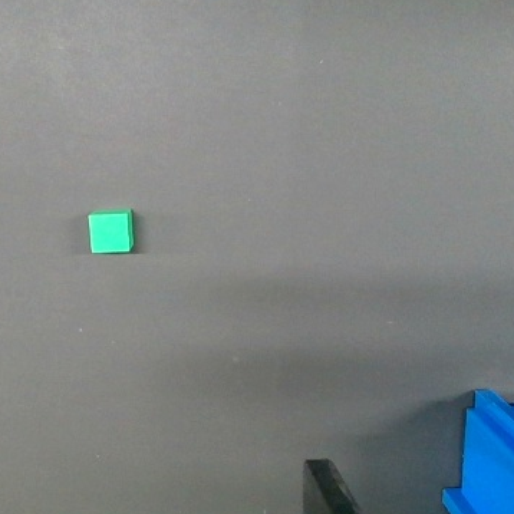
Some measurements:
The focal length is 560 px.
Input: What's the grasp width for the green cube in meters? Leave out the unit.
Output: 0.044
